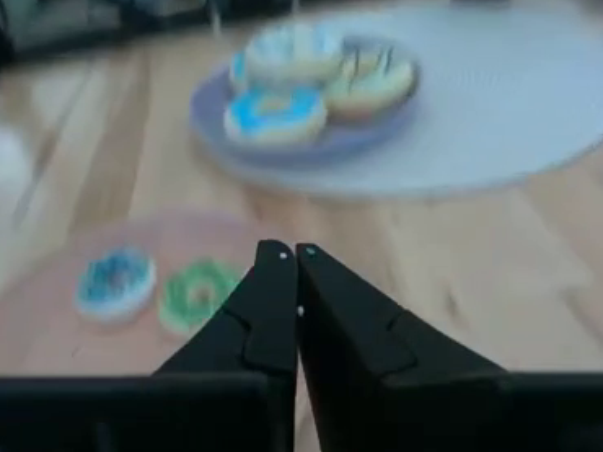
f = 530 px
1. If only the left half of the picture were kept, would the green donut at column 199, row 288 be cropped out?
No.
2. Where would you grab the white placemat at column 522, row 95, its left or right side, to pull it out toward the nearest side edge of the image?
Right.
